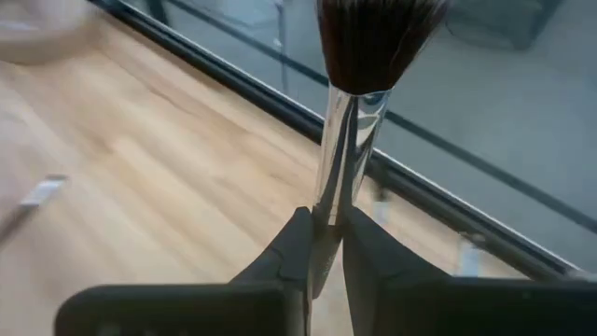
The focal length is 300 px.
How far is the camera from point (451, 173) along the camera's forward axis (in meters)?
1.375

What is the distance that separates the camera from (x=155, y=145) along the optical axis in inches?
13.28

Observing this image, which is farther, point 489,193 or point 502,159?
point 502,159

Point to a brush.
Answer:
[359, 56]

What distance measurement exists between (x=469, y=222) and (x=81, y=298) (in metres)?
0.317

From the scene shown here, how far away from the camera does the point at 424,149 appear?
1.449 meters

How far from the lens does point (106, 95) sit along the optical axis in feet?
1.239

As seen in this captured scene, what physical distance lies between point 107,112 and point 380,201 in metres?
0.332

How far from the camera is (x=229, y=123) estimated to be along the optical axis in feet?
1.191

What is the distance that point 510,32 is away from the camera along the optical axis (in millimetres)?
2198

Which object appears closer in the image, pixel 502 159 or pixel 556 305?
pixel 556 305

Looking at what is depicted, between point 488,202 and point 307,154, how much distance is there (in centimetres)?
126.5

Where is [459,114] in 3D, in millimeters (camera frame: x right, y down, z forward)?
(889, -296, 1634)

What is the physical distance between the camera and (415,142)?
1.473m

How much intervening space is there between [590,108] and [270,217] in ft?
7.577

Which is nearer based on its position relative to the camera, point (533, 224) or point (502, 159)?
point (533, 224)

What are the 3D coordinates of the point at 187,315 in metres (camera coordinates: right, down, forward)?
(-0.013, 0.017, 0.035)

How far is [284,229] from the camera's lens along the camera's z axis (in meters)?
0.085
